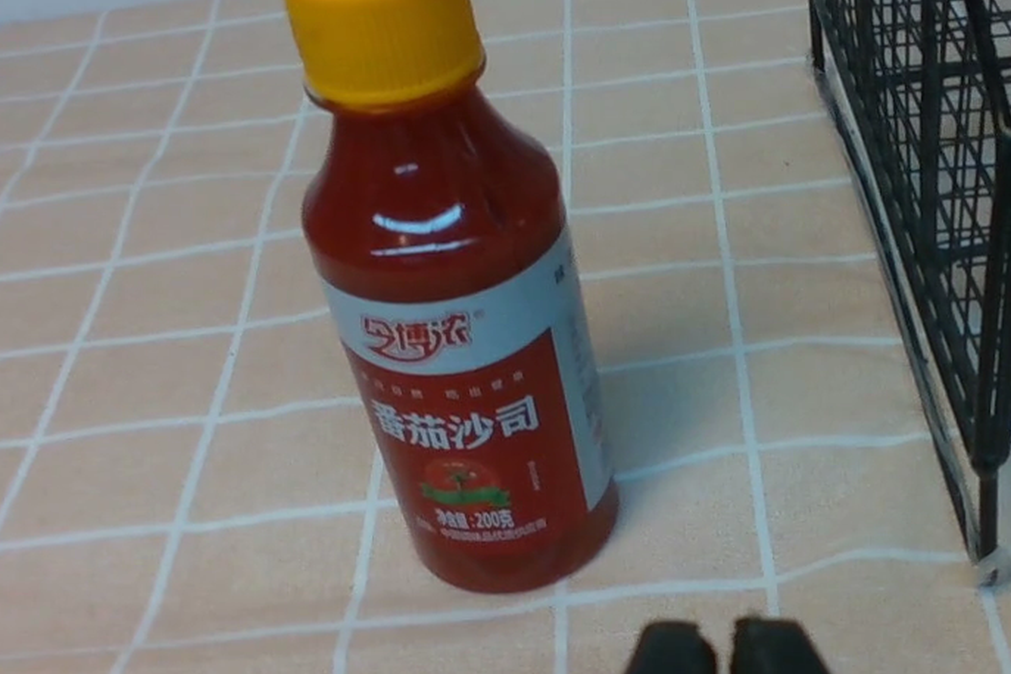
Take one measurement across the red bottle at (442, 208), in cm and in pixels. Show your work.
True span ~ 4.9 cm
Opposite edges: (313, 252), (555, 170)
Apparent span = sqrt((555 - 313)**2 + (252 - 170)**2) = 256 px
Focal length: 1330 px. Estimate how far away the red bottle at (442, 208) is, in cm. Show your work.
Depth = focal length * true span / apparent span = 1330 * 4.9 / 256 = 25.5 cm
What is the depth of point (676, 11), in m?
0.516
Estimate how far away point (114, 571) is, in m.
0.323
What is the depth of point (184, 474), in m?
0.348
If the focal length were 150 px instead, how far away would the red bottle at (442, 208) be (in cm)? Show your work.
Depth = focal length * true span / apparent span = 150 * 4.9 / 256 = 2.9 cm
